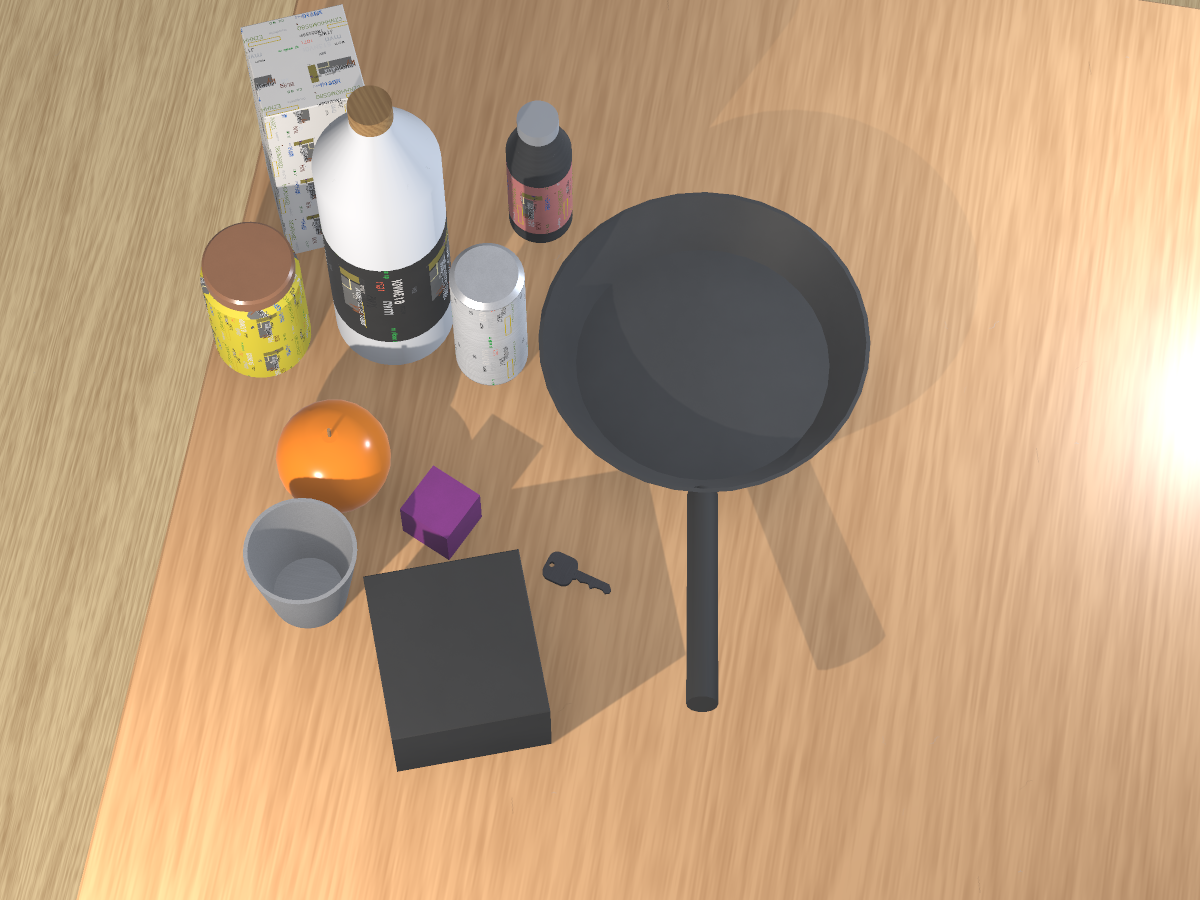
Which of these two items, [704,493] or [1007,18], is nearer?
[704,493]

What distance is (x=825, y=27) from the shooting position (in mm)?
2596

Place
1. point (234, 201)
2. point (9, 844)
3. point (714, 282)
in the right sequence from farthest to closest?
point (234, 201) → point (9, 844) → point (714, 282)

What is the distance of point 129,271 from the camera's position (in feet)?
10.48

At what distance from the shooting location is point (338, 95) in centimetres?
233.1

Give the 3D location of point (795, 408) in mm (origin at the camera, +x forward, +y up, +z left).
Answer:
(2464, 30, -143)

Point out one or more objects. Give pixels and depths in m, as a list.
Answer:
- can (489, 313): 2.360 m
- pan (704, 363): 2.479 m

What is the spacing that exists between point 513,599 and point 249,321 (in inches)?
10.81

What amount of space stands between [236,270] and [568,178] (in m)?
0.26

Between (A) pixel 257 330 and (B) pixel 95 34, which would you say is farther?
(B) pixel 95 34

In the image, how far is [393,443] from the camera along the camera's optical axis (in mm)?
2458

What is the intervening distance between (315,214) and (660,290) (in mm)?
261

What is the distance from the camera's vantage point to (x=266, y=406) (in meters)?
2.47

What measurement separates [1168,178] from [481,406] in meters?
0.55

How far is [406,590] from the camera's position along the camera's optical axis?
233.6cm

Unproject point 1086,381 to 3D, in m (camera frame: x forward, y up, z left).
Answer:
(2.478, 0.050, -0.357)

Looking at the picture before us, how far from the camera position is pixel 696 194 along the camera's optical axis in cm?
248.8

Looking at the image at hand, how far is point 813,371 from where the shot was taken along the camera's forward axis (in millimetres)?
2476
